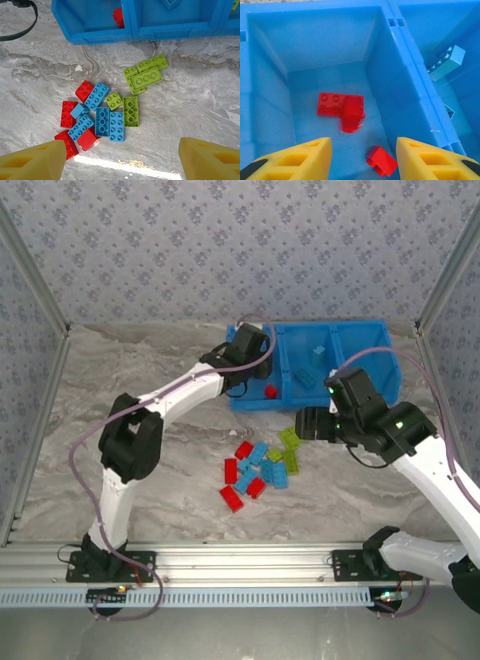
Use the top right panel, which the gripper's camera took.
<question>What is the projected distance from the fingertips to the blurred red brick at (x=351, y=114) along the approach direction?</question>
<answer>~0.086 metres</answer>
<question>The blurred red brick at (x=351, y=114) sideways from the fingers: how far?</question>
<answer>left by 0.016 metres</answer>
